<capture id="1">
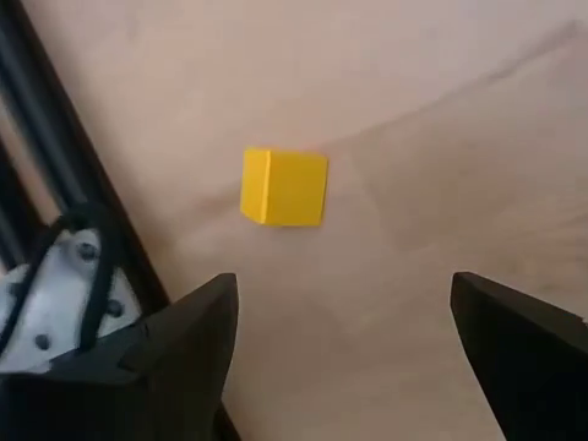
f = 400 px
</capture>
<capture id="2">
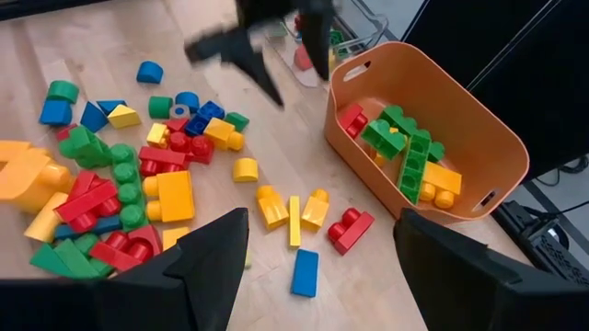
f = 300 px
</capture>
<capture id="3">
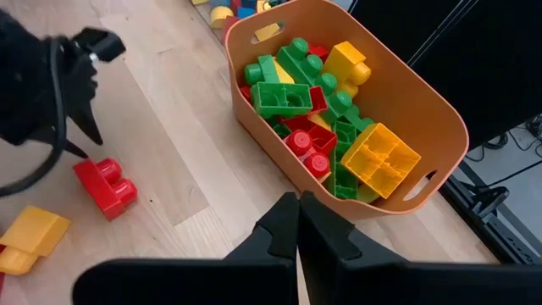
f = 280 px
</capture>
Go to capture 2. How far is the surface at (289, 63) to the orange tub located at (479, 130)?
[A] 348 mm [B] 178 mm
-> A
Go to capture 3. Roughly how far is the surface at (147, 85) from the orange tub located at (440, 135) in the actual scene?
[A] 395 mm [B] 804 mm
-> A
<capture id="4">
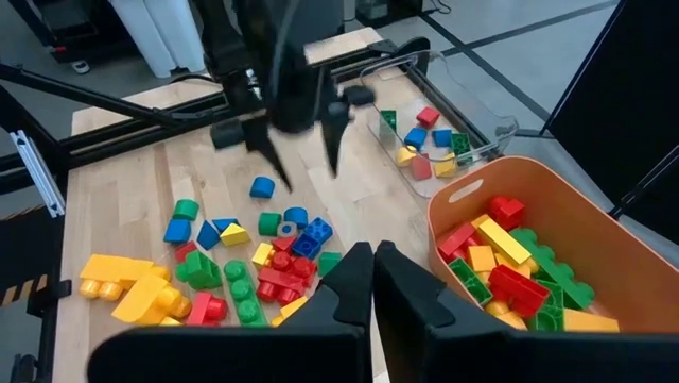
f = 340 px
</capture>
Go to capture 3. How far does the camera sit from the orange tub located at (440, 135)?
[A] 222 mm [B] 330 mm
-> B
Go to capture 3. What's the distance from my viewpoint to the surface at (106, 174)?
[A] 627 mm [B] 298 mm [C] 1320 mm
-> B
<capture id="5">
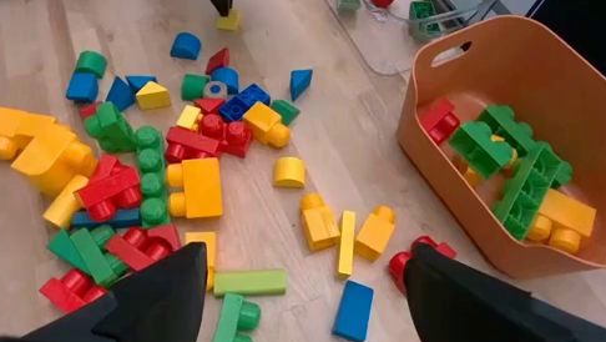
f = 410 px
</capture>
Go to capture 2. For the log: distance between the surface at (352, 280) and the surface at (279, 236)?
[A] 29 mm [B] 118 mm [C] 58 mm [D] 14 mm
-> B
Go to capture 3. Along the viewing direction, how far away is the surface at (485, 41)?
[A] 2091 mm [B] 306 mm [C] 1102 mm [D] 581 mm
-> C
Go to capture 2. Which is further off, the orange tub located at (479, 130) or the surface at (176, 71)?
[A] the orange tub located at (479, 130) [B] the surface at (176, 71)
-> B
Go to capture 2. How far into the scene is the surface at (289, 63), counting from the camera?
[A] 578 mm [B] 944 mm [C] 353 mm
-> A
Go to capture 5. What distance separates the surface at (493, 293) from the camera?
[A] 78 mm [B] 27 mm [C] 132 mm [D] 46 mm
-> A
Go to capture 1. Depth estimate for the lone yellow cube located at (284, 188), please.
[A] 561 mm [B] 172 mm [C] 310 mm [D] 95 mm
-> B
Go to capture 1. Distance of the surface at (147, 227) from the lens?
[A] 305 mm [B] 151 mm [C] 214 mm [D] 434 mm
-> C
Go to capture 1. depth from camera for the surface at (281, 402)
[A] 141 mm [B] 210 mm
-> B
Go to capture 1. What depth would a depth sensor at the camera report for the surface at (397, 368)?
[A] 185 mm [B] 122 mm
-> A
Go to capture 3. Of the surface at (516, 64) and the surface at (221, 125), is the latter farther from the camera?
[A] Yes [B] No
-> B
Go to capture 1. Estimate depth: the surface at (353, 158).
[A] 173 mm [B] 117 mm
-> A
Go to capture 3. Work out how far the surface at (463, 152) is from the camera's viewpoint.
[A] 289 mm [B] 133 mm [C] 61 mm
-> A
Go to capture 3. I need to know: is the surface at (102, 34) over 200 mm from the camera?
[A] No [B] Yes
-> B
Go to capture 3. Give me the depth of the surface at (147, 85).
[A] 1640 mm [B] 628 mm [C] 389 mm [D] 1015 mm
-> C
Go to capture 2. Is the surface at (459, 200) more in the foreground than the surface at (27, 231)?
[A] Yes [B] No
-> B
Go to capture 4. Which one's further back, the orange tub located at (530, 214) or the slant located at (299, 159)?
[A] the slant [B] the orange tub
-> A
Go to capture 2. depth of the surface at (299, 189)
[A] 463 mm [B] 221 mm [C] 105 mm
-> A
